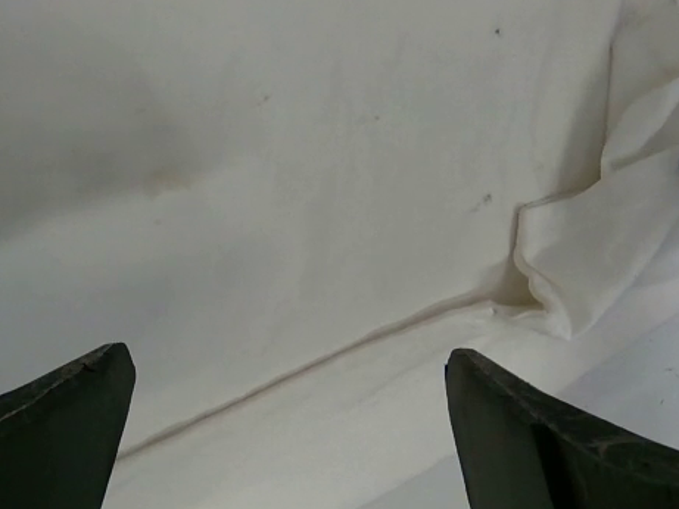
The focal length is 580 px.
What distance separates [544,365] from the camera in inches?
14.83

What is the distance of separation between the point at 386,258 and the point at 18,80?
0.164 metres

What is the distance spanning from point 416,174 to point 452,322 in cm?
9.0

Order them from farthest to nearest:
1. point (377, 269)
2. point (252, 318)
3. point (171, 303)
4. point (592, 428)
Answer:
1. point (377, 269)
2. point (252, 318)
3. point (171, 303)
4. point (592, 428)

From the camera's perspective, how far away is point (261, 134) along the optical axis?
8.52 inches

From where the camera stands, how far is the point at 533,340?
1.180 feet

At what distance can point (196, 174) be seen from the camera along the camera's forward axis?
20.8 cm

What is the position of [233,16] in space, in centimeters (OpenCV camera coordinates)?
(-3.6, -7.9, 19.7)

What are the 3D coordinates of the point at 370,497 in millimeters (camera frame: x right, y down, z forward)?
(18, 142, 329)

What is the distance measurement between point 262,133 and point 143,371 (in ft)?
0.340

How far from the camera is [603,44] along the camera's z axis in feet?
0.981

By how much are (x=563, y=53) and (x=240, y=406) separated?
225mm

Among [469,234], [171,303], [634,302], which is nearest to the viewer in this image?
[171,303]

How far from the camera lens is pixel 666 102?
1.083 ft

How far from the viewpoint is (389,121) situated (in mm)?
246

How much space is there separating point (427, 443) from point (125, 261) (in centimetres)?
21.8

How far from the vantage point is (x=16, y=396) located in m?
0.102

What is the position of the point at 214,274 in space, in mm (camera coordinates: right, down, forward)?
(-49, 8, 225)

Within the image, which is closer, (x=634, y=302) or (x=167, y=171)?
(x=167, y=171)

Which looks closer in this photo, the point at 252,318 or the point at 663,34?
the point at 252,318

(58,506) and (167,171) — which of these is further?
(167,171)

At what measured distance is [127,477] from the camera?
0.770 ft

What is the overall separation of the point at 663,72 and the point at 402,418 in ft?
0.777
